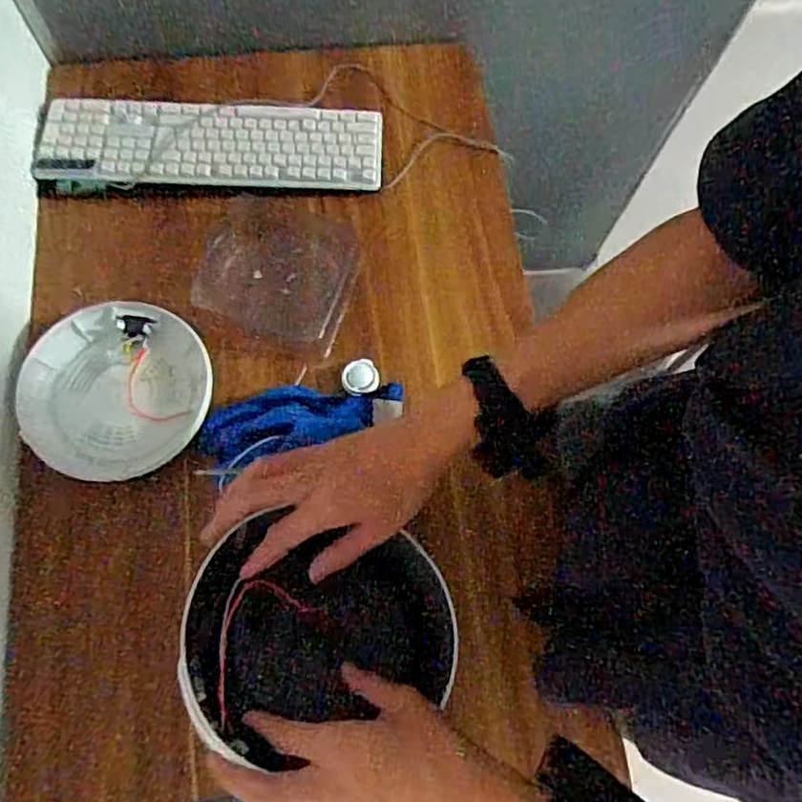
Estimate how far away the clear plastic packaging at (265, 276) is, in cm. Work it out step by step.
Opposite edges: (202, 248), (349, 300)
Real size ≈ 19.1 cm
Size in pixels = √((349 − 202)² + (300 − 248)²) = 156 px
Focal length ≈ 640 px
Depth = focal length × real size / size in pixels = 640 × 19.1 / 156 = 78.4 cm
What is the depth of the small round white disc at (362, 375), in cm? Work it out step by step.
Opposite edges: (340, 377), (380, 377)
Real size ≈ 4.6 cm
Size in pixels = 380 − 340 = 40 px
Depth = focal length × real size / size in pixels = 640 × 4.6 / 40 = 73.6 cm
